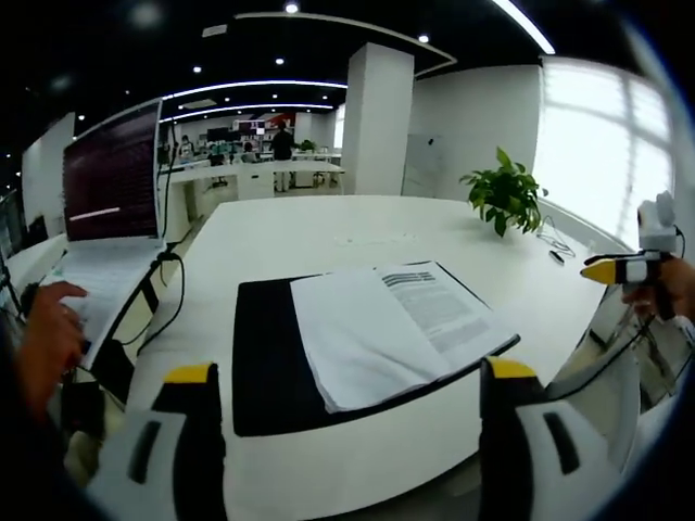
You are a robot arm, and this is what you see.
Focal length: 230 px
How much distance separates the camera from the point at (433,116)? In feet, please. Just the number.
10.1

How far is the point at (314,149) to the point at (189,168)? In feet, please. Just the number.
10.0

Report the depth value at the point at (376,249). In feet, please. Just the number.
2.1

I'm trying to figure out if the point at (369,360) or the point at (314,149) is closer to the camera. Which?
point at (369,360)

